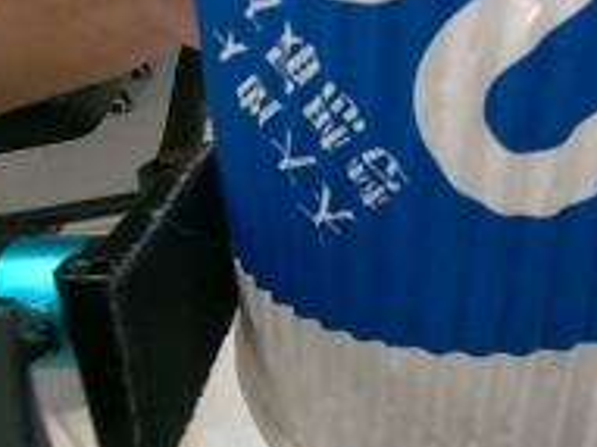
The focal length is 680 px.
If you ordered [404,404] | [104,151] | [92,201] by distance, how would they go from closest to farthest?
1. [404,404]
2. [92,201]
3. [104,151]

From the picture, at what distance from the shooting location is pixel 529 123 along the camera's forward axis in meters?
0.063

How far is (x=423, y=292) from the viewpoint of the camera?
0.240ft

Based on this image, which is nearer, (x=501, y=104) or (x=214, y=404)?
(x=501, y=104)

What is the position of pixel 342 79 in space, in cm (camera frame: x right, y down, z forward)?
(0.5, -1.4, 6.8)

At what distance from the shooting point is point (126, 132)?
1.983 metres

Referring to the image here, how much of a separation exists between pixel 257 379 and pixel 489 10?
61 millimetres

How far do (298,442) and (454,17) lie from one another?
60 mm

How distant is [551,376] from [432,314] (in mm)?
16

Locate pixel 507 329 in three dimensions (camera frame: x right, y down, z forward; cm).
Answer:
(2.3, 1.2, 7.2)

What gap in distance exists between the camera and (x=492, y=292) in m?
0.071

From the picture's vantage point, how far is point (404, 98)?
0.066m

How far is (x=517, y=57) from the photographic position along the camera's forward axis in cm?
6.1

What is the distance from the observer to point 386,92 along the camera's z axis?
6.6 centimetres

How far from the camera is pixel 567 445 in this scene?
0.253 feet

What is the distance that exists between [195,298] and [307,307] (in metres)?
0.018

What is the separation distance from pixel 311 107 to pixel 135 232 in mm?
28

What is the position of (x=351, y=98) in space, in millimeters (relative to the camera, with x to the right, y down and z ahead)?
(6, -13, 68)

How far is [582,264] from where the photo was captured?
0.068 meters

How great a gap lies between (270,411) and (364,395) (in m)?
0.020

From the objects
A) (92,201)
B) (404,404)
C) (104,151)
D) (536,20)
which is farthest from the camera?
(104,151)

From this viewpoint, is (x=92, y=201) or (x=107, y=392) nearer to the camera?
(x=107, y=392)

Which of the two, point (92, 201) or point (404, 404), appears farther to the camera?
point (92, 201)
